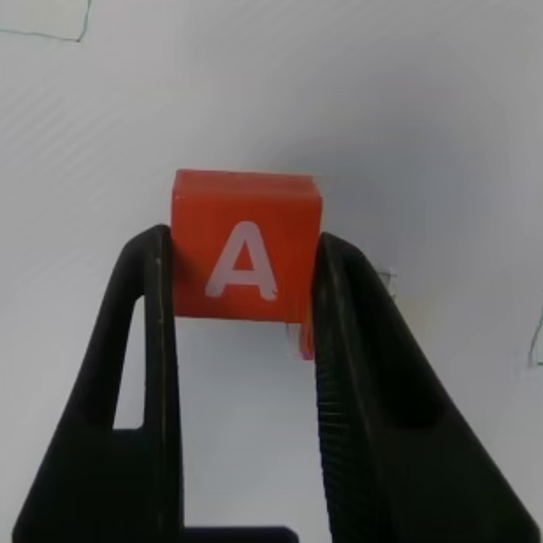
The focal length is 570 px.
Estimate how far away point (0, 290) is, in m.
0.250
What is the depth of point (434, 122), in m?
0.215
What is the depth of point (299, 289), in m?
0.120
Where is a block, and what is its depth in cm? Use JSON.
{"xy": [245, 224], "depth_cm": 11.5}
